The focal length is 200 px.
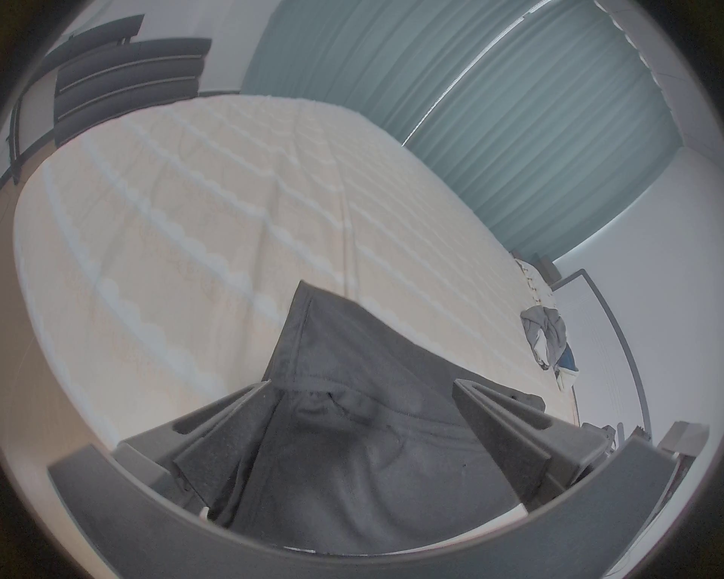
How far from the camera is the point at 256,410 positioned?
0.074 m

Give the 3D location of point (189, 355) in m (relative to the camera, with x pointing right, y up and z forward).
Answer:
(-0.119, -0.045, 0.105)

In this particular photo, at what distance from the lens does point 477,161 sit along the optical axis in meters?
1.106

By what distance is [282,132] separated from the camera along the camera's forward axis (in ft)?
1.022

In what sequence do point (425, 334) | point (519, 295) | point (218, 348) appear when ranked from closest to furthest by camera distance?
point (218, 348) → point (425, 334) → point (519, 295)

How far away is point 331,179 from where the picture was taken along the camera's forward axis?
0.307m

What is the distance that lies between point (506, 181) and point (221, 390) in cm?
172.9

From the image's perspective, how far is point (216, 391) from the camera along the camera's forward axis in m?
0.106

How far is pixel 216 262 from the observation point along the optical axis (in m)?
0.145

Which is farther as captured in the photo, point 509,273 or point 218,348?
point 509,273

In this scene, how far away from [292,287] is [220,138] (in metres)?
0.284

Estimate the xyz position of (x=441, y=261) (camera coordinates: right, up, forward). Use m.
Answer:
(0.167, 0.061, 0.389)

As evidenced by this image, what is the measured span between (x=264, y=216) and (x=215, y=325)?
0.415ft

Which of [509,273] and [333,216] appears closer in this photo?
[333,216]

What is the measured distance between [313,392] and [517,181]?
170.1 centimetres

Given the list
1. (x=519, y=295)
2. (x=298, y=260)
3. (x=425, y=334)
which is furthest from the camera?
(x=519, y=295)

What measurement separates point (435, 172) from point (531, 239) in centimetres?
95.2

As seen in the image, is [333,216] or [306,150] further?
[306,150]

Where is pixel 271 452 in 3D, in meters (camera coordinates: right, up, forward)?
(-0.058, -0.104, 0.097)

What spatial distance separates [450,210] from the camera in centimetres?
67.5

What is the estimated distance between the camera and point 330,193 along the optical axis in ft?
0.933

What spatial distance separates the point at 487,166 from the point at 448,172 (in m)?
0.287

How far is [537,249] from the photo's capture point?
1.278 meters
